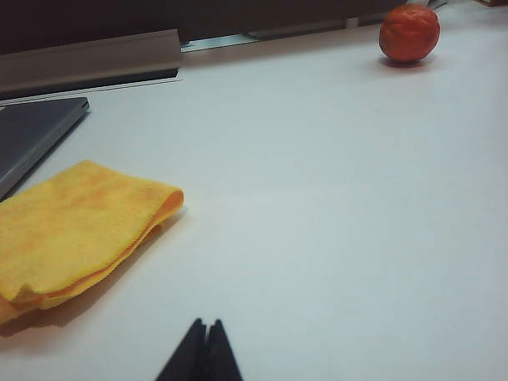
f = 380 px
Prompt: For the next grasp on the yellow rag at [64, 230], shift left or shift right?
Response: left

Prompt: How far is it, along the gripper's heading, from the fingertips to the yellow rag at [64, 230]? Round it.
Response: 7 inches

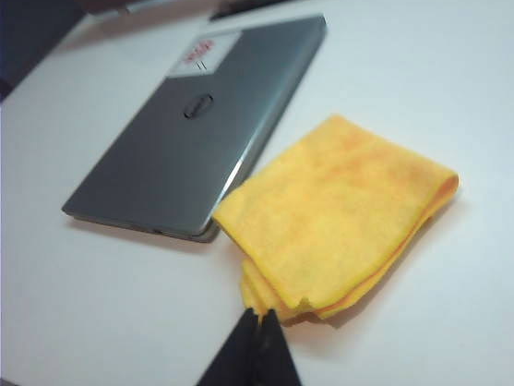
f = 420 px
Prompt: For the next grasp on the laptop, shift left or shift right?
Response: left

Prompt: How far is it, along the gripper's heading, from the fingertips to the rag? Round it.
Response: 8 inches

